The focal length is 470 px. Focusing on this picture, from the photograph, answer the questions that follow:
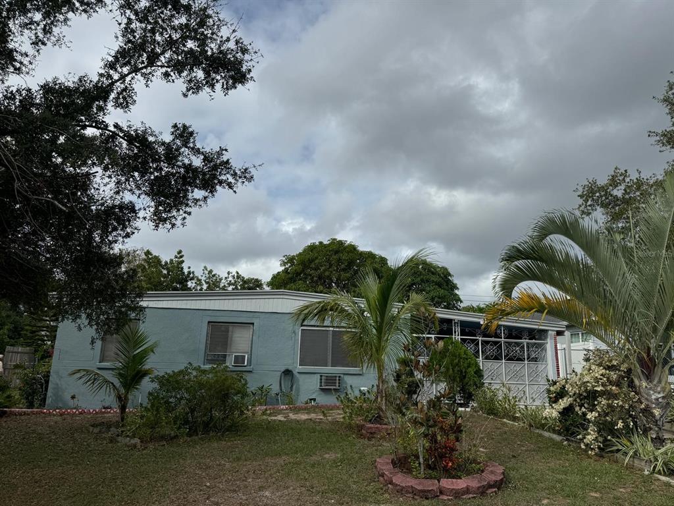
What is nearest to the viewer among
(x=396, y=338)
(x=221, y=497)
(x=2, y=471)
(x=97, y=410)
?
(x=221, y=497)

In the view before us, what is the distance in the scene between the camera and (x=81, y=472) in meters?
5.61

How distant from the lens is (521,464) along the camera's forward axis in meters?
6.11

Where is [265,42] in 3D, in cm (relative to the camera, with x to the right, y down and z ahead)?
(-115, -337, 757)

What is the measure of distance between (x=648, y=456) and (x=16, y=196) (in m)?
8.35

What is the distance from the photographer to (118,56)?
7113 mm

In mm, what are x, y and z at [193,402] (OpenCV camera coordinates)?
(-2304, 2399, 7559)

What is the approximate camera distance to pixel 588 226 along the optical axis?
673 cm

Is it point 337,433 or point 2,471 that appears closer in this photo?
point 2,471

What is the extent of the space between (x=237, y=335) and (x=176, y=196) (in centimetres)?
568

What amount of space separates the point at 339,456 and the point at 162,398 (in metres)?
3.09

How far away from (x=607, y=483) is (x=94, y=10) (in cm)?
900

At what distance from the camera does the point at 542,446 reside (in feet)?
23.9

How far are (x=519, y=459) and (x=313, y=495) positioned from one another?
3162 mm

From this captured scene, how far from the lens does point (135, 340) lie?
8.31 metres

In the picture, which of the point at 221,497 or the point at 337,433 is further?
the point at 337,433

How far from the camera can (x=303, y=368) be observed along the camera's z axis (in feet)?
40.1

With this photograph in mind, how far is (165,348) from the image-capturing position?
38.2 feet

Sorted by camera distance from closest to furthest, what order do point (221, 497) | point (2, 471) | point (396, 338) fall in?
point (221, 497), point (2, 471), point (396, 338)

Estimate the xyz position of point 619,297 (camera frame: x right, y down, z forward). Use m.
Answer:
(3.78, 0.60, 6.32)

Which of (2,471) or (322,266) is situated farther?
(322,266)

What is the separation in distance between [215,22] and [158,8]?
0.83m

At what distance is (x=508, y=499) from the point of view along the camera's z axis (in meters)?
4.67
